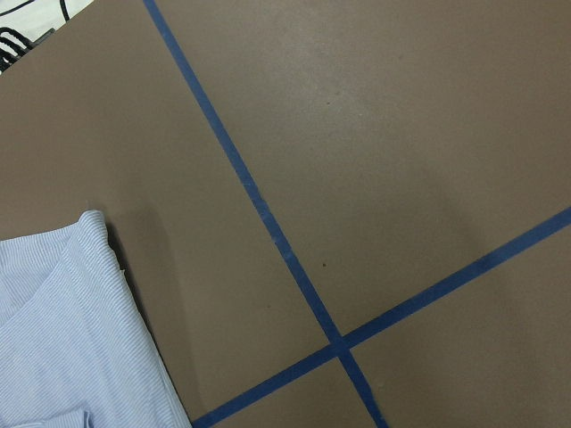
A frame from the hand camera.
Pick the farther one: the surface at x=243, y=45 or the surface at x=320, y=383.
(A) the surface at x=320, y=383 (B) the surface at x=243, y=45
(B) the surface at x=243, y=45
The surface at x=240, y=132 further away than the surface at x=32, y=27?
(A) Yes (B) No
(B) No
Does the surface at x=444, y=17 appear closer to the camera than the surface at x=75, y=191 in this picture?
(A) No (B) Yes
(B) Yes
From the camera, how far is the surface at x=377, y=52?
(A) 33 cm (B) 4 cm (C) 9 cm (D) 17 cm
(A) 33 cm
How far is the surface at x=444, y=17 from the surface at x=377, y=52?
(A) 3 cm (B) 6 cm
(B) 6 cm
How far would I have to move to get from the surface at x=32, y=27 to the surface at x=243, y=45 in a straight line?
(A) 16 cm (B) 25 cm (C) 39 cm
(C) 39 cm
